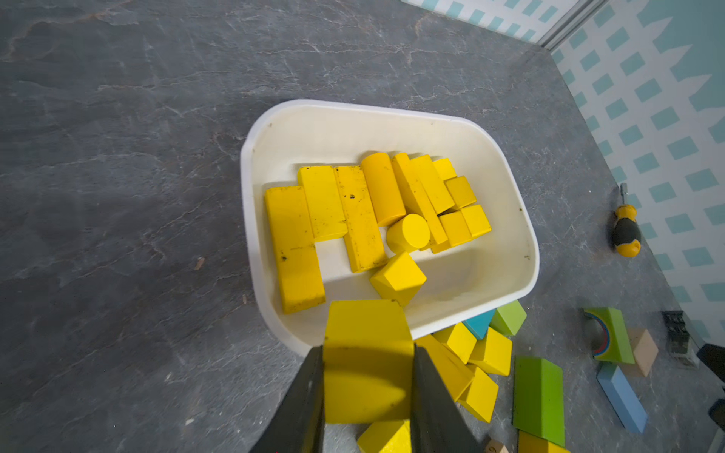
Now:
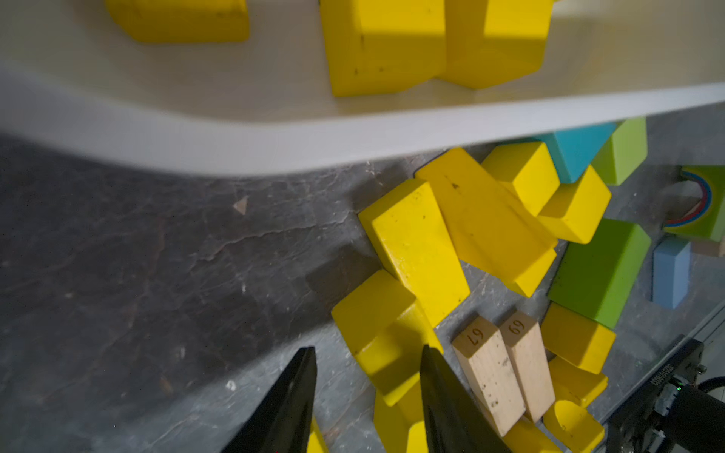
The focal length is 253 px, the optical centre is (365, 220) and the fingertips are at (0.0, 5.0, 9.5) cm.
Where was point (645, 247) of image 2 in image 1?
[560, 374]
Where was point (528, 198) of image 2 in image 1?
[459, 351]
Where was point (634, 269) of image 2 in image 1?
[557, 392]
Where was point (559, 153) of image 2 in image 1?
[468, 325]
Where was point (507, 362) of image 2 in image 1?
out of view
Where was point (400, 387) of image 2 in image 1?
out of view
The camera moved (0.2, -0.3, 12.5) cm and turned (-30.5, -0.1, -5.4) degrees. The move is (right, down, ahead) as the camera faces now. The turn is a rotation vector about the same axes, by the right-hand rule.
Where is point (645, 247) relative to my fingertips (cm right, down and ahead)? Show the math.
Match in image 1: (560, 374)
Lens distortion: small
Without the rotation = (560, 374) rotated by (30.5, 0.1, 5.4) degrees = (522, 238)
Parallax in x = 522 - 645 = -123 px
Pixels from centre = 522 - 365 = 157 px
Depth = (focal length * move right - pixels from centre * move ahead) / parallax = (253 * 0.2 - 157 * 12.5) / (-123) = (50.6 - 1962.5) / (-123) = -1911.9 / (-123) = 15.5 cm
Right of the camera = (x - centre x) * depth / focal length = (645 - 365) * 15.5 / 253 = 17.2 cm
Down from the camera = (y - centre y) * depth / focal length = (247 - 220) * 15.5 / 253 = 1.7 cm
Offset = (right, down, depth) - fingertips = (17.2, 1.7, 15.5) - (0.0, 5.0, 9.5) = (17.2, -3.3, 6.0) cm
Would the fingertips close on that exact spot? no
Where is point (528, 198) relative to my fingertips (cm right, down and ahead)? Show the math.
Match in image 1: (459, 351)
Lens distortion: small
Without the rotation = (459, 351) rotated by (30.5, 0.1, 5.4) degrees = (443, 213)
Parallax in x = 443 - 528 = -85 px
Pixels from centre = 443 - 365 = 78 px
Depth = (focal length * move right - pixels from centre * move ahead) / parallax = (253 * 0.2 - 78 * 12.5) / (-85) = (50.6 - 975) / (-85) = -924.4 / (-85) = 10.9 cm
Right of the camera = (x - centre x) * depth / focal length = (528 - 365) * 10.9 / 253 = 7.0 cm
Down from the camera = (y - centre y) * depth / focal length = (198 - 220) * 10.9 / 253 = -0.9 cm
Offset = (right, down, depth) - fingertips = (7.0, -0.9, 10.9) - (0.0, 5.0, 9.5) = (7.0, -5.9, 1.4) cm
Would the fingertips close on that exact spot? no
